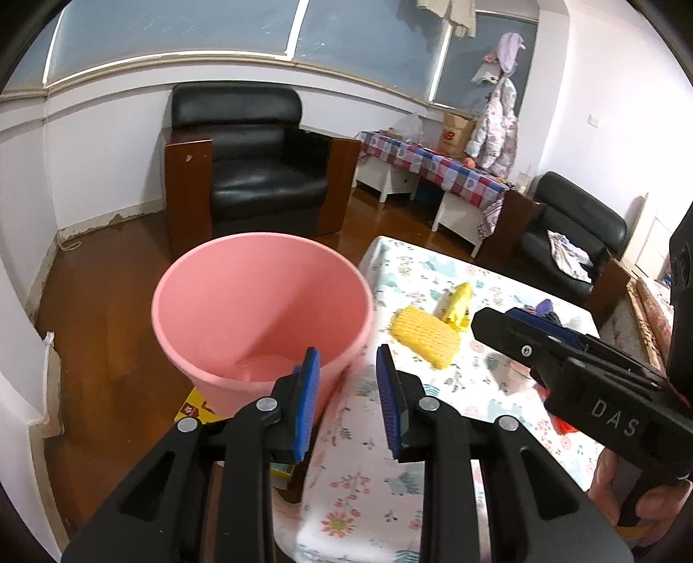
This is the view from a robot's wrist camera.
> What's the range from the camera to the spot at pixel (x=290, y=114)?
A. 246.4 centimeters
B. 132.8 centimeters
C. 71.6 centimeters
B
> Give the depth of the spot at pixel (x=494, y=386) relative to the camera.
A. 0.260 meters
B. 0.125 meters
A
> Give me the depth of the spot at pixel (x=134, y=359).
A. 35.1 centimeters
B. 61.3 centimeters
B
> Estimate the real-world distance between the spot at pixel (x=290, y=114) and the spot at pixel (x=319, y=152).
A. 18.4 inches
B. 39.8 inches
A
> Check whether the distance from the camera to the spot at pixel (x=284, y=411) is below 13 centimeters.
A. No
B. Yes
B
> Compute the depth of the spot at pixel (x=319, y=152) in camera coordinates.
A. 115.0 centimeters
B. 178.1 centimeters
A
